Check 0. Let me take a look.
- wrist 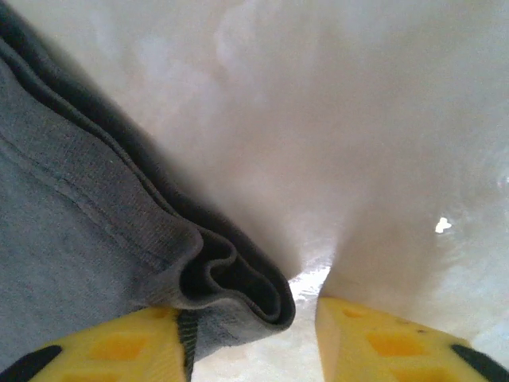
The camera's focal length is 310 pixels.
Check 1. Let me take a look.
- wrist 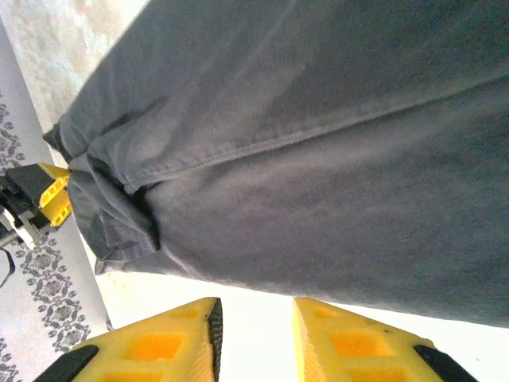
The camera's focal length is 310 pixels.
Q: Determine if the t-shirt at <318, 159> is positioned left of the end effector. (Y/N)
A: N.
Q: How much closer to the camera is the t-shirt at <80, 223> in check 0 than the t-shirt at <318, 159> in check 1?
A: 7.7 centimeters.
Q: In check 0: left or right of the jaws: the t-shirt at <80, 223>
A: Left.
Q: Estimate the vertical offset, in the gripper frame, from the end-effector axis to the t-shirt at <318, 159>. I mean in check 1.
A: Up by 1.8 centimeters.
